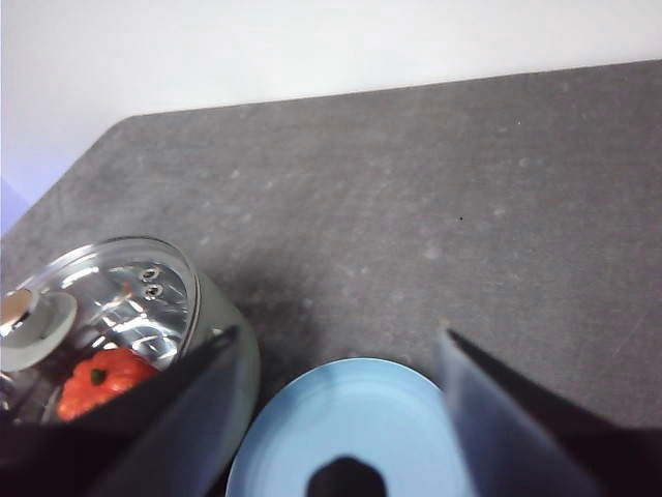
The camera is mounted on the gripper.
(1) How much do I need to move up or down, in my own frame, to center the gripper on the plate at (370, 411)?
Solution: down 205 mm
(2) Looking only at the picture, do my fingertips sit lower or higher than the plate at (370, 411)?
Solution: higher
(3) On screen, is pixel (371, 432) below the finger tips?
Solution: yes
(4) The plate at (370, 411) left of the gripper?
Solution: no
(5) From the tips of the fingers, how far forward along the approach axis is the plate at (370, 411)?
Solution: approximately 208 mm
